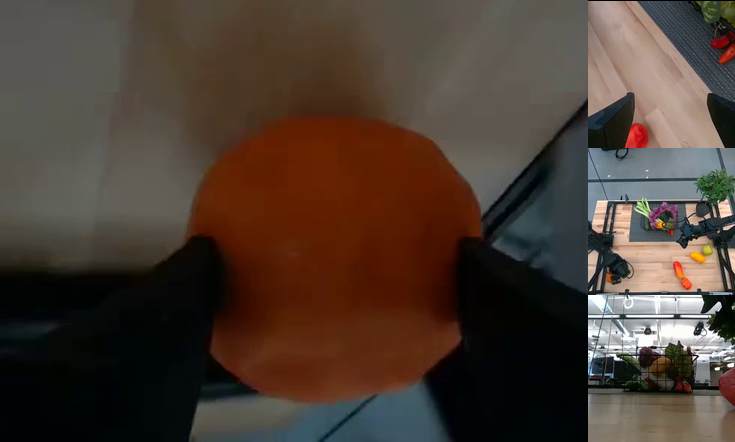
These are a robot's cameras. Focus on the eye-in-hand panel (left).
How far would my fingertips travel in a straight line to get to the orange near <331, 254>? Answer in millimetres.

15

